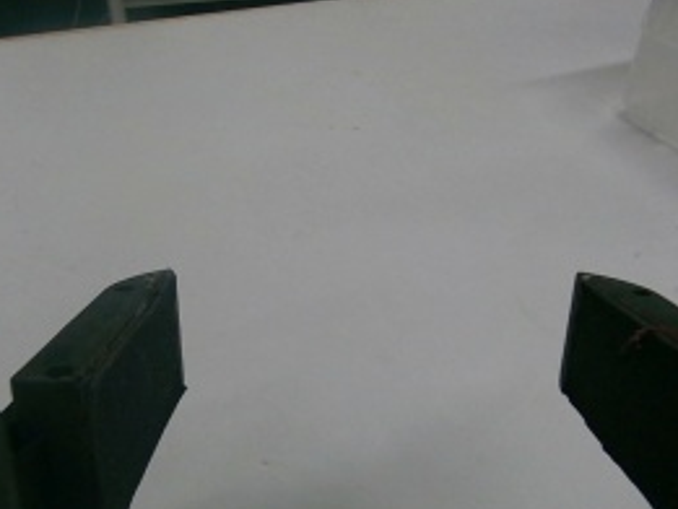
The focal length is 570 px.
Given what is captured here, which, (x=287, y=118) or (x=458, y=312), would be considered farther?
(x=287, y=118)

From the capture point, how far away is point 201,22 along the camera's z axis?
1.345 ft

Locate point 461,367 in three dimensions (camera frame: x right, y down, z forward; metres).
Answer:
(0.043, 0.040, 0.199)

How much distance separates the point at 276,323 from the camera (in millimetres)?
207

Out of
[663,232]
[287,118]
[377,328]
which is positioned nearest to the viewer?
[377,328]

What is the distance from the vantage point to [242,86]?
34.0cm

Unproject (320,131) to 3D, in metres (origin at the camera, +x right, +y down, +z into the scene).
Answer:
(-0.010, -0.067, 0.310)

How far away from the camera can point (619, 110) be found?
356mm

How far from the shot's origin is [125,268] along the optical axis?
220mm

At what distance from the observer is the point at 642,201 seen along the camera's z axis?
0.28 metres

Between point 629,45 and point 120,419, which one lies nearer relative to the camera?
point 120,419

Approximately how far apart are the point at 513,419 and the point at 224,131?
20.5cm

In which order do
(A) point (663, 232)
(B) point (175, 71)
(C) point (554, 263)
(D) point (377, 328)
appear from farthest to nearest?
(B) point (175, 71)
(A) point (663, 232)
(C) point (554, 263)
(D) point (377, 328)

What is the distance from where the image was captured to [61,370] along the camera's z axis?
67mm

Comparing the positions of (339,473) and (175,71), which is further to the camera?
(175,71)

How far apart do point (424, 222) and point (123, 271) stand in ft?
0.43

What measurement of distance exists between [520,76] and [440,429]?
28.0 centimetres

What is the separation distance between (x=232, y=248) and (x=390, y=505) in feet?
0.40

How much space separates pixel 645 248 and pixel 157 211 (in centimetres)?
21.9

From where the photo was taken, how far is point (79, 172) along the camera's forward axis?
265 millimetres

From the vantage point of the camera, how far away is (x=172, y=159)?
10.94 inches

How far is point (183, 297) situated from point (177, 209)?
0.177 ft

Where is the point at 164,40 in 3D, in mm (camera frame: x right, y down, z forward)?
(-118, -144, 381)
